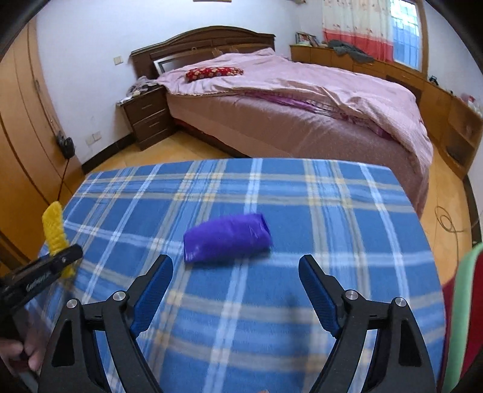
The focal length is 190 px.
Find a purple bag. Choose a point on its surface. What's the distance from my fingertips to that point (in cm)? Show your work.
Where the fingertips would meet: pixel (239, 258), depth ≈ 12.9 cm
Purple bag: pixel (242, 235), depth ≈ 14.0 cm
Forward = object depth − fingertip depth = 14.0 − 12.9 = 1.1 cm
Right of the fingertips ≈ 0.2 cm
Down from the fingertips ≈ -1.5 cm
Straight-line distance = √(forward² + right² + down²) = √(1.1² + 0.2² + (-1.5)²) = 1.9 cm
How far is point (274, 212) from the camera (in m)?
0.180
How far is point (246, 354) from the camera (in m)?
0.099
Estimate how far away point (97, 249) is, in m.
0.173
